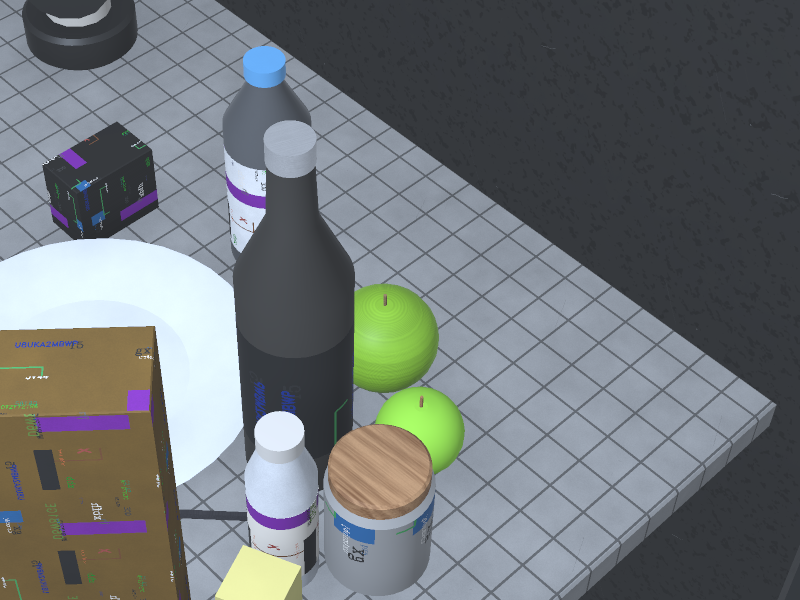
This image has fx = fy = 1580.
- depth to the box seen at (101, 184) (centimetres): 121
- measured distance point (197, 552) to the bottle seen at (295, 304) (centimetres): 21
- the jar seen at (378, 509) depth from viewpoint (centimetres): 97
- point (197, 552) camera distance (centimetres): 106
- the bottle seen at (295, 304) depth from viewpoint (centimetres): 95
- true distance the jar seen at (378, 509) to the box seen at (101, 184) (centimetres): 39
- measured depth of point (178, 354) (centimetres): 117
